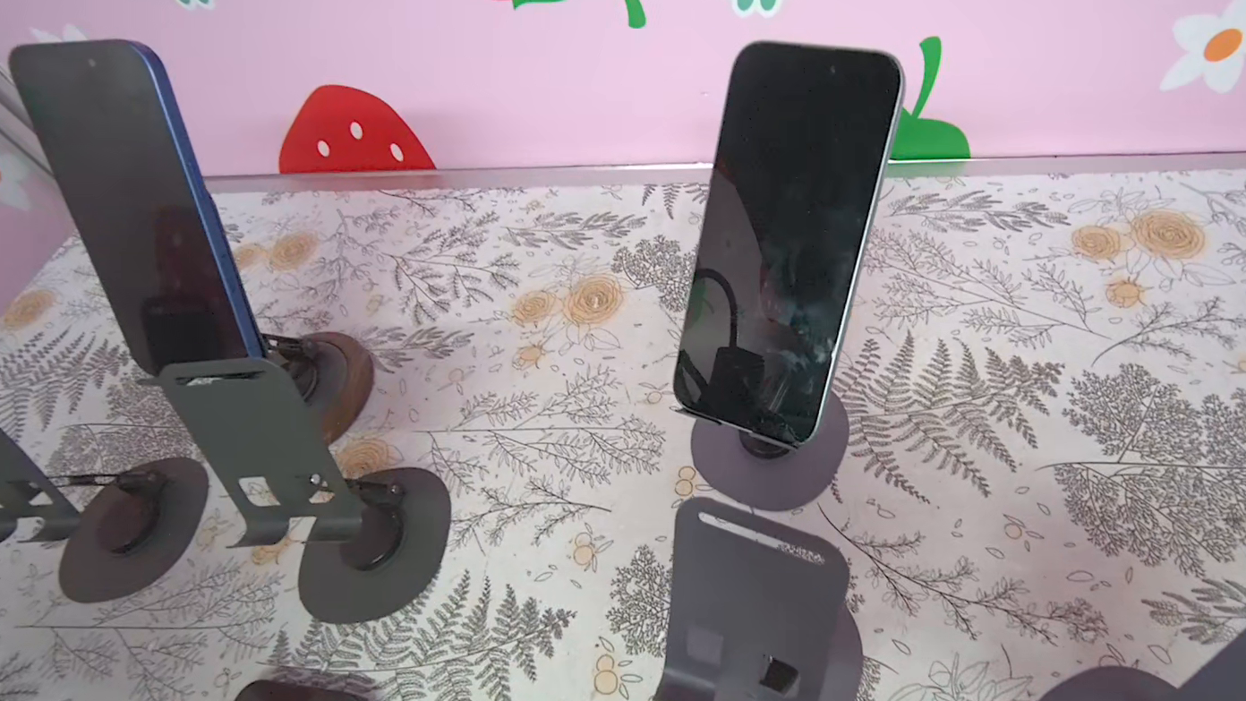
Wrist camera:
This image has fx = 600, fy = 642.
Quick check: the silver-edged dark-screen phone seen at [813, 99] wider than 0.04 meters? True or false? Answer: true
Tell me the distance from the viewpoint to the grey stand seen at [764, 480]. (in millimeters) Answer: Estimated at 319 millimeters.
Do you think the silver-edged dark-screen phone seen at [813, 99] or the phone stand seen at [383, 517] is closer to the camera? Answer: The silver-edged dark-screen phone is the nearer one.
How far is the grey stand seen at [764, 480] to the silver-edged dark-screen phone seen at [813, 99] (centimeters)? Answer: It's about 17.1 centimeters.
